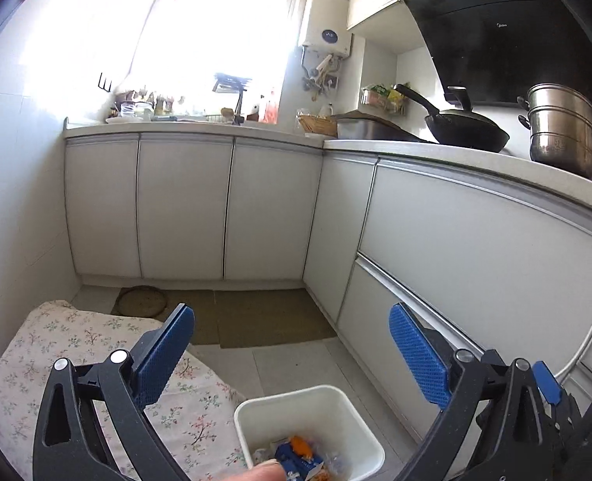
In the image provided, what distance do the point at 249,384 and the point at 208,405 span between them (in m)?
0.36

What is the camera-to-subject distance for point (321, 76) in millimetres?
1314

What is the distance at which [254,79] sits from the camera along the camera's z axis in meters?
1.15

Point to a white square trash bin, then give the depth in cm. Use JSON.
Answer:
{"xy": [334, 407], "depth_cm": 41.0}

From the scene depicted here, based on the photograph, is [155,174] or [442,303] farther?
[155,174]

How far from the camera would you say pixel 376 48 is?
1114mm

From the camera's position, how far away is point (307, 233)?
3.752 feet

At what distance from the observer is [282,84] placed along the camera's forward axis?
4.329 ft

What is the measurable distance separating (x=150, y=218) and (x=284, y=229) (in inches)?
23.70

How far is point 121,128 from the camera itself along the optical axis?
2.249 ft

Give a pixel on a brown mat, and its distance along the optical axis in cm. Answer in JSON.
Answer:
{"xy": [270, 319], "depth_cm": 100.7}

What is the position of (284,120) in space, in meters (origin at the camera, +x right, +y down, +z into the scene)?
(-0.070, -0.774, 1.415)

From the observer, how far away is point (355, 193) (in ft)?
2.64

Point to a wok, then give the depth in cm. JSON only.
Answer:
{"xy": [465, 128], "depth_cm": 53.2}

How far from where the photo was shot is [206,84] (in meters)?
1.24

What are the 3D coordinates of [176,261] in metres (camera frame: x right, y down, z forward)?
(-0.533, 0.094, 0.981)

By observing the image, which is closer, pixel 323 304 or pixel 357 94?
pixel 323 304

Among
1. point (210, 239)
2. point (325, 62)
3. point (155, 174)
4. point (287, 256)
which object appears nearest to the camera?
point (155, 174)

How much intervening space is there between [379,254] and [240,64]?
146.0 cm

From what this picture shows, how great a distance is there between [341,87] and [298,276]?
1272mm
